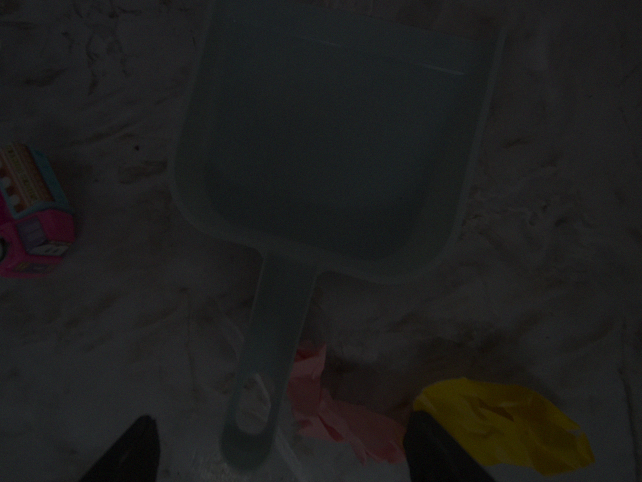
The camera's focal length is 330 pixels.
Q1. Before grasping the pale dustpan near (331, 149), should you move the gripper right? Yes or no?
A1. Yes

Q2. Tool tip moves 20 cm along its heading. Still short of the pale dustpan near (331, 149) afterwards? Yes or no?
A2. No

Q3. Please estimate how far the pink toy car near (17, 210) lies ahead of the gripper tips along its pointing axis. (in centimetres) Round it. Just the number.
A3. 7

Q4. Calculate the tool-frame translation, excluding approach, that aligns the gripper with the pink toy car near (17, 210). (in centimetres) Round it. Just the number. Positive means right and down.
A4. [-11, -4]

